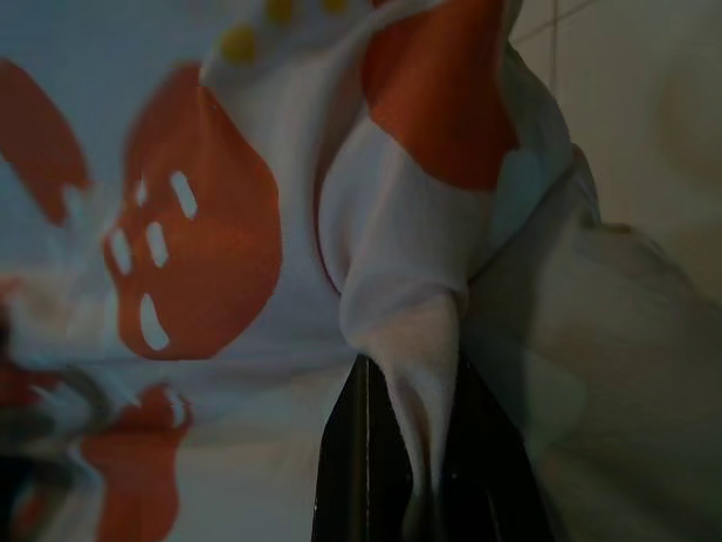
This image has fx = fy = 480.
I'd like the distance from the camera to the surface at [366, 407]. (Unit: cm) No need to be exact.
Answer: Roughly 7 centimeters.
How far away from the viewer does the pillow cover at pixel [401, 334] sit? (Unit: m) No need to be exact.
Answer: Roughly 0.08 meters.
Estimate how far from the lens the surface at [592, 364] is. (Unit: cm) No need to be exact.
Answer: Roughly 9 centimeters.
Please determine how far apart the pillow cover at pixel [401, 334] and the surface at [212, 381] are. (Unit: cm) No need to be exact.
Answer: Roughly 8 centimeters.
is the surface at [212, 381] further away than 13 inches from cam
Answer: No.
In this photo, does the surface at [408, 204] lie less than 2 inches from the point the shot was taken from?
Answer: No.
